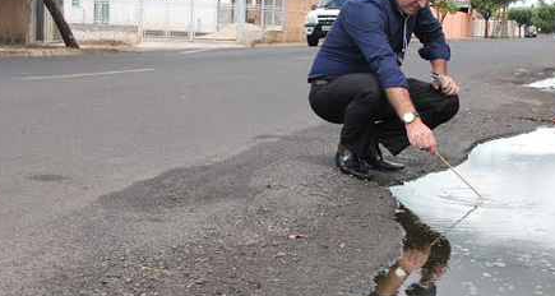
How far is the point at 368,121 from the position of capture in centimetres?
542

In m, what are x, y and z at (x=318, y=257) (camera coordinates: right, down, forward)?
(0.19, 0.51, 3.80)

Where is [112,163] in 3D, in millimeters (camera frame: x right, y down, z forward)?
(-1137, 110, 5618)

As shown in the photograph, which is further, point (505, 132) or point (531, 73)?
point (531, 73)

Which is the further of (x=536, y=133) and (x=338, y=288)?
(x=536, y=133)

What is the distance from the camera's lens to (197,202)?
4.61 m

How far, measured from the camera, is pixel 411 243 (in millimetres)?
4184

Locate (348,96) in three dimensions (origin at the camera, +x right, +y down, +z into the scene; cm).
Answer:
(47, -34, 536)

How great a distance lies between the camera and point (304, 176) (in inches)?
211

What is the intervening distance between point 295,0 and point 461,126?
33.2m

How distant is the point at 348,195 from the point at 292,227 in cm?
87

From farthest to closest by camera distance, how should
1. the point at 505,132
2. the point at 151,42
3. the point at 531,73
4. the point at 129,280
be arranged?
the point at 151,42
the point at 531,73
the point at 505,132
the point at 129,280

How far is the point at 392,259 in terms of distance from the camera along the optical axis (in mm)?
3875

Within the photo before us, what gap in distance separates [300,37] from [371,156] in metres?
35.9

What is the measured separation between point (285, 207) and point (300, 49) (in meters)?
22.5

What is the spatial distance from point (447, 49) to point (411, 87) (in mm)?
468

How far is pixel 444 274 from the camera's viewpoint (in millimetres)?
3703

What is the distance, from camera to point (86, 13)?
32.0 metres

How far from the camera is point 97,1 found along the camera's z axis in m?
32.3

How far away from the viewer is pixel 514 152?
22.7 ft

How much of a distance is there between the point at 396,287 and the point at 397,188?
1.92 metres

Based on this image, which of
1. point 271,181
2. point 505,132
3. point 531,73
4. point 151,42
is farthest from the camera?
point 151,42

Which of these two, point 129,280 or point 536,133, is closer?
point 129,280
